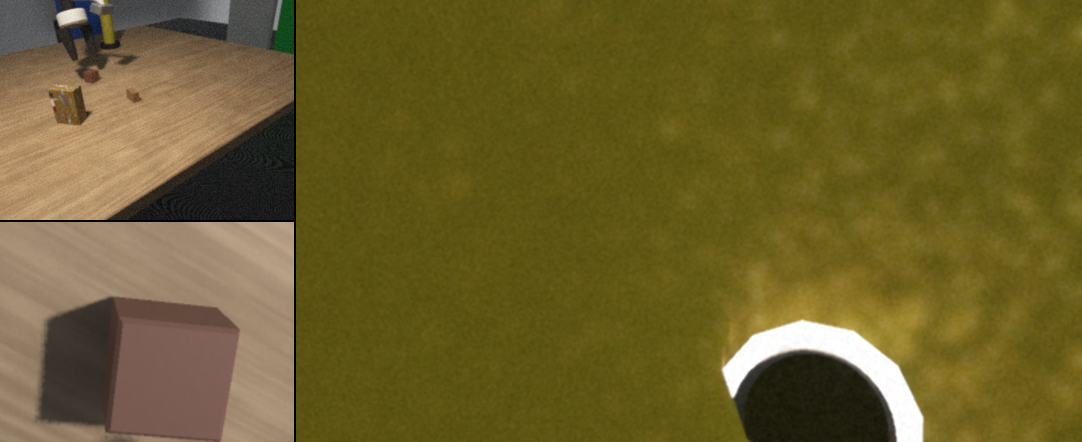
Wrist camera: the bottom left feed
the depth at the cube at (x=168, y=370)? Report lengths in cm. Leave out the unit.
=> 17.0
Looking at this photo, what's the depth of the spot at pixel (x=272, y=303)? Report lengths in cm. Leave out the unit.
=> 20.4
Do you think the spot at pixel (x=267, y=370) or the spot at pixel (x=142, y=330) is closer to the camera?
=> spot at pixel (x=142, y=330)
